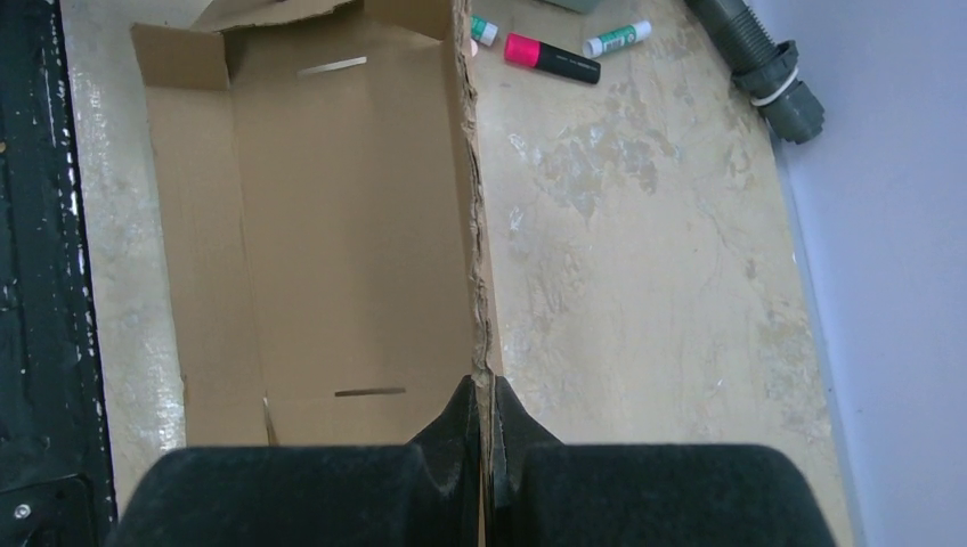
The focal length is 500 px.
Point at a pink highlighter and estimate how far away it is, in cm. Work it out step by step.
Position in the image: (528, 51)
Edges: (505, 45), (599, 72)
Size in the image = sqrt((599 - 505)**2 + (72 - 45)**2) = 98 px
Actual size ~ 10.5 cm
Depth = focal length * actual size / size in the image = 500 * 10.5 / 98 = 53.6 cm
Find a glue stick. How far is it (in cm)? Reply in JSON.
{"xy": [630, 34], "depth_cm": 53.3}
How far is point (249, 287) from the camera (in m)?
0.40
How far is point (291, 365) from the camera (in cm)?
40.1
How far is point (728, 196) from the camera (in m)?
0.57
